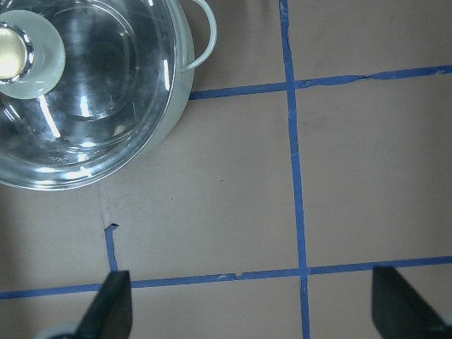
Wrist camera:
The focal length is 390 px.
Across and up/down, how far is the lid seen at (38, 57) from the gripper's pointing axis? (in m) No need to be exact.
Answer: Move the gripper 0.15 meters left and 0.10 meters up.
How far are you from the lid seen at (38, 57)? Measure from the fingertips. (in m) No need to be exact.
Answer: Something like 0.23 meters.
